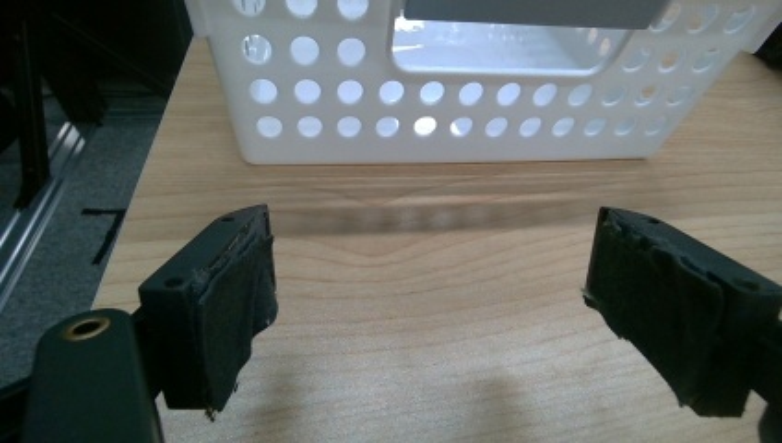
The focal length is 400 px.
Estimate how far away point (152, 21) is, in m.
1.07
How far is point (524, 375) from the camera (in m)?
0.12
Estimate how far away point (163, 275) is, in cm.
6.5
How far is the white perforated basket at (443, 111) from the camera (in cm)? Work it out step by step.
Real size ≈ 19.0 cm
Opposite edges: (222, 82), (712, 82)
Size in the image = 712 − 222 = 490 px
Distance from the camera = focal length × real size / size in the image = 400 × 19.0 / 490 = 15.5 cm
